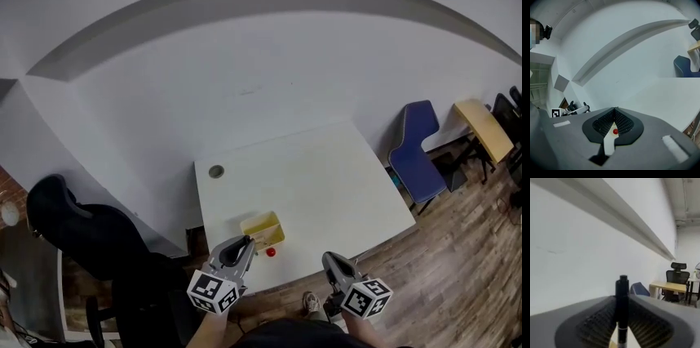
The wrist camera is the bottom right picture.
From the camera's point of view, is the surface at (689, 231) or the thin black marker at (620, 331) farther away? Answer: surface at (689, 231)
The surface at (552, 284) — depth (feet)? Answer: 1.7
The surface at (696, 180) is how far from the camera (feet)? Answer: 5.8
